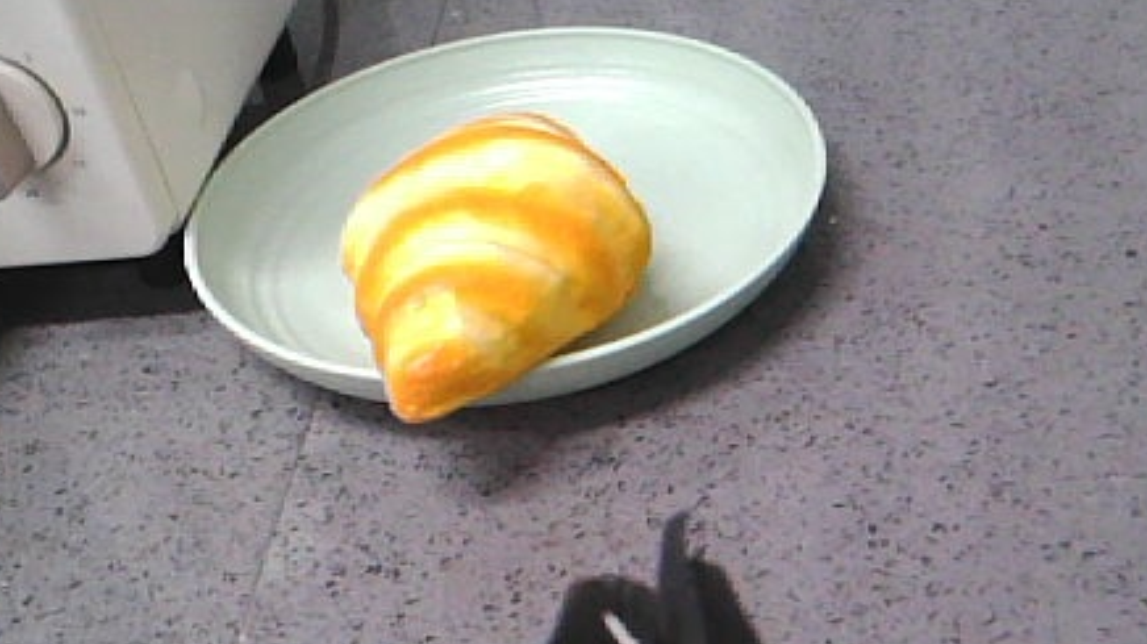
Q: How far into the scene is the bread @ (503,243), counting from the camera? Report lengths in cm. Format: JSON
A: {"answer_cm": 32}
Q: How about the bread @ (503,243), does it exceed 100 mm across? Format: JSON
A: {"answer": false}
